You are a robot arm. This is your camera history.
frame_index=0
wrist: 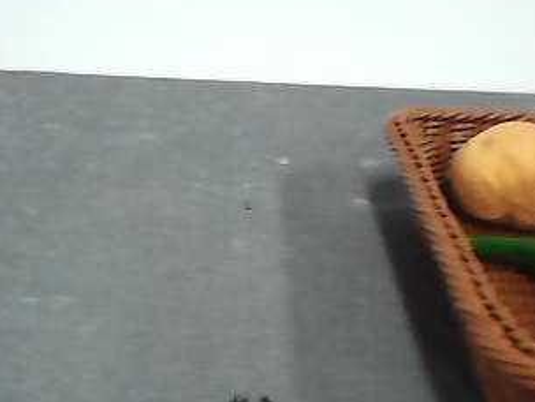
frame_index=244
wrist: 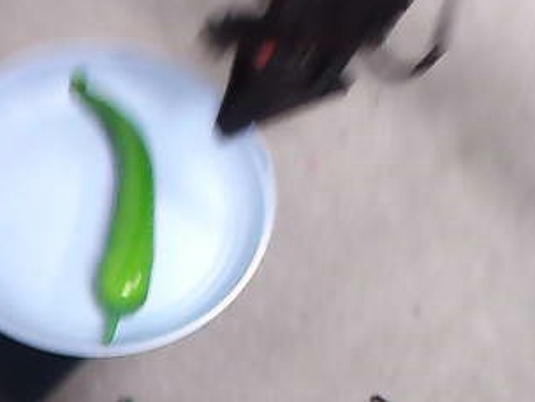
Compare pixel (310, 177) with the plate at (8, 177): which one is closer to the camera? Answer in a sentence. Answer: Out of pixel (310, 177) and the plate at (8, 177), closest to the camera is the plate at (8, 177).
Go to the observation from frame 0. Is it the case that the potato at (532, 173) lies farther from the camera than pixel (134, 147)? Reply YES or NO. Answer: NO
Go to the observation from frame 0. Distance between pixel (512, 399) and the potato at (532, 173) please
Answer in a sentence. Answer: Pixel (512, 399) and the potato at (532, 173) sit about 18.9 centimeters from each other.
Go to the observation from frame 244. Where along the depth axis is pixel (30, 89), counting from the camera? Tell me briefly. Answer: Pixel (30, 89) is at a depth of 51.3 centimeters.
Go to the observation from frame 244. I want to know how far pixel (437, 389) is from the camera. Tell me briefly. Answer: Looking through the camera, pixel (437, 389) is about 50.3 centimeters away.
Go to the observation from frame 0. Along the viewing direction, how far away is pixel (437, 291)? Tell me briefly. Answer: In camera coordinates, pixel (437, 291) has a depth of 43.4 centimeters.
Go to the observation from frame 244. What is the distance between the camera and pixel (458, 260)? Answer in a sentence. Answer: Seen from the camera, pixel (458, 260) lies at a depth of 56.3 centimeters.
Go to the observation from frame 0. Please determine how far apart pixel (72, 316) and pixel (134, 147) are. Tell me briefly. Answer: The 3D distance between pixel (72, 316) and pixel (134, 147) comes to 23.2 centimeters.
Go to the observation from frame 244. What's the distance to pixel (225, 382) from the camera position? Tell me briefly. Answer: The camera is separated from pixel (225, 382) by 48.3 centimeters.
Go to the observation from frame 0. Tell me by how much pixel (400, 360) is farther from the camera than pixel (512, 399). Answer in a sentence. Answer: Pixel (400, 360) is farther from the camera than pixel (512, 399) by 7.5 centimeters.
